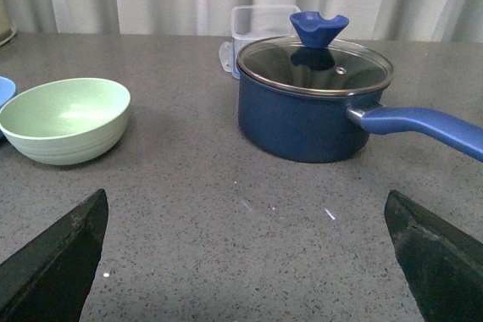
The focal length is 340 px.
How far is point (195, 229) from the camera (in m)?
0.289
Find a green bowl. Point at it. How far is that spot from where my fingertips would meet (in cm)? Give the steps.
Where the fingertips would meet: pixel (238, 198), depth ≈ 10.0 cm
Green bowl: pixel (65, 122), depth ≈ 42.0 cm
Ahead = object depth − fingertip depth = 42.0 − 10.0 = 32.0 cm
Right of the fingertips ≈ -19.1 cm
Down from the fingertips ≈ -2.3 cm
Straight-line distance = √(ahead² + right² + down²) = √(32.0² + (-19.1)² + (-2.3)²) = 37.3 cm
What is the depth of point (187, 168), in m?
0.360
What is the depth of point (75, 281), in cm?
8.1
